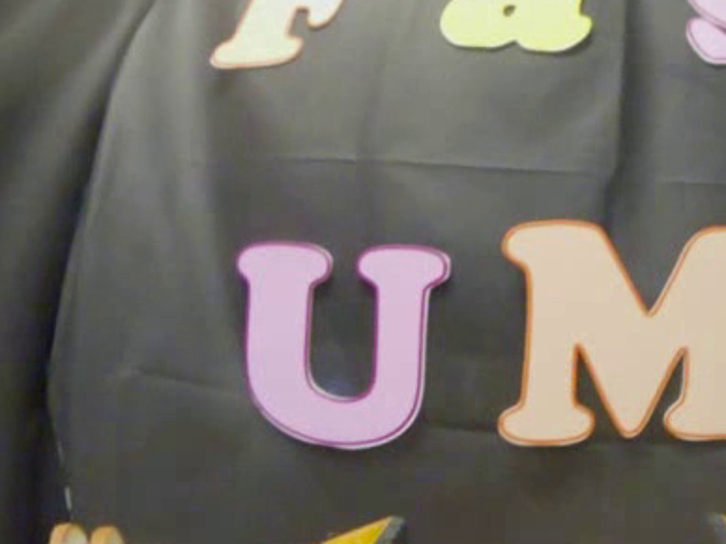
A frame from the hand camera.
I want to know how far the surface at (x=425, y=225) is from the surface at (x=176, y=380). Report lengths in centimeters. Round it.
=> My estimate is 48 centimeters.
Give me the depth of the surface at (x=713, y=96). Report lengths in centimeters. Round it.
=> That's 78 centimeters.
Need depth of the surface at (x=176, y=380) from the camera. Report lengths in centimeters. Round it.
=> 95 centimeters or so.
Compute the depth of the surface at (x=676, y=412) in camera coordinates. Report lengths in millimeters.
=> That's 697 millimeters.
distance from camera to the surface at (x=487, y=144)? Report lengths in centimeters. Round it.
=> The camera is 88 centimeters from the surface at (x=487, y=144).
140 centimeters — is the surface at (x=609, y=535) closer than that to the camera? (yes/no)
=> Yes
